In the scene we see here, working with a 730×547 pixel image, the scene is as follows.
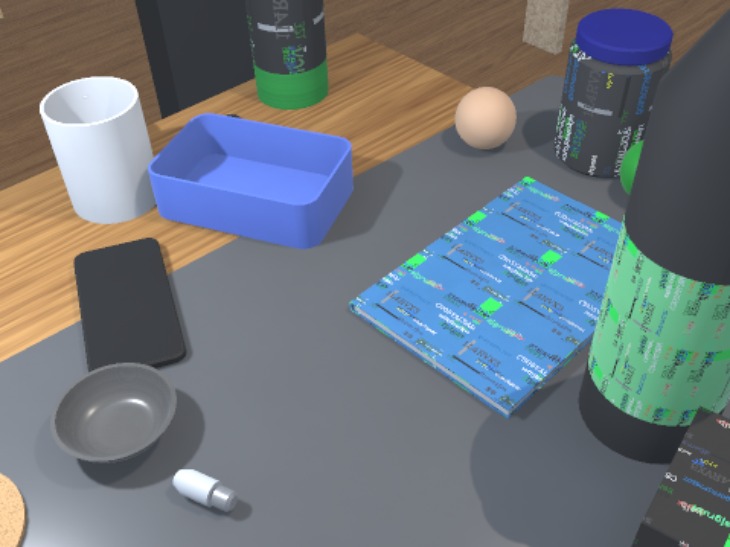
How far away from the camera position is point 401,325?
1.930ft

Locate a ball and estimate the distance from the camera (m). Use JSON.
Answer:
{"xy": [485, 118], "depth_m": 0.730}

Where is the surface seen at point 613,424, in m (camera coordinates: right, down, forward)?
(0.156, 0.095, 0.500)

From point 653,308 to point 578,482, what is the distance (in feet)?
0.43

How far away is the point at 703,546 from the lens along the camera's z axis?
0.37m

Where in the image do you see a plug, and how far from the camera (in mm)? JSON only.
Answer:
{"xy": [204, 489], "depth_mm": 481}

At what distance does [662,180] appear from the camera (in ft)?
1.28

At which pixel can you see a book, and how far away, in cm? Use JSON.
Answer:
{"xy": [502, 294], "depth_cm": 60.9}

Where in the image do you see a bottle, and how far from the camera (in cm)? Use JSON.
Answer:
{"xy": [723, 198], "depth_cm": 37.0}

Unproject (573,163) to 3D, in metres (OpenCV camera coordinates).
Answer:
(0.189, -0.099, 0.730)

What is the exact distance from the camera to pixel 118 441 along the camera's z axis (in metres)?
0.52

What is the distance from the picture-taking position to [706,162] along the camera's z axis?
1.196 feet

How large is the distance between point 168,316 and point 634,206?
1.140 ft

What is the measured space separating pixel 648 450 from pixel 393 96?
485 mm

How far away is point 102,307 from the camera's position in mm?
612

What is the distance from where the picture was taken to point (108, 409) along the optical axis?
1.784ft

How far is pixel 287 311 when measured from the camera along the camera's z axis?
2.018 ft
